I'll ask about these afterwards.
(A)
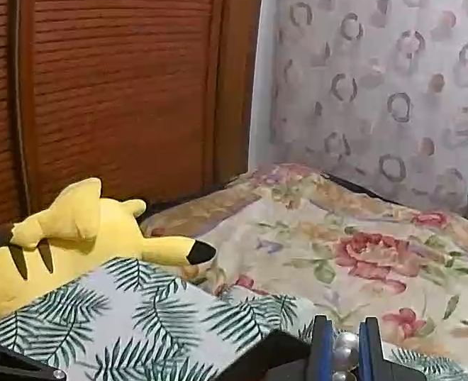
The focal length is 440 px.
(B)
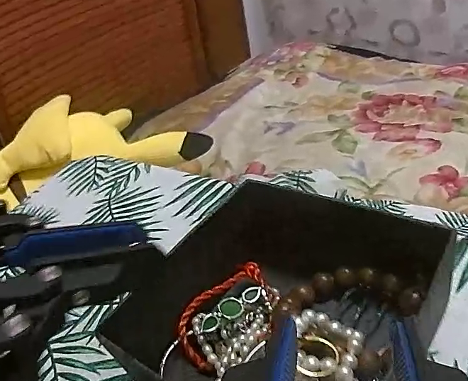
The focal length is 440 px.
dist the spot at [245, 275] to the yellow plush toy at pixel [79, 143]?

22.7 inches

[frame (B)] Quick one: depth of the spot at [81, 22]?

40.7 inches

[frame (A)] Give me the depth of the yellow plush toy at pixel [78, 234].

32.3 inches

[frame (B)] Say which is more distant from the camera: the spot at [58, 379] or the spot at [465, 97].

the spot at [465, 97]

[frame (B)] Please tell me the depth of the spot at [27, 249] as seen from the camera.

6.0 inches

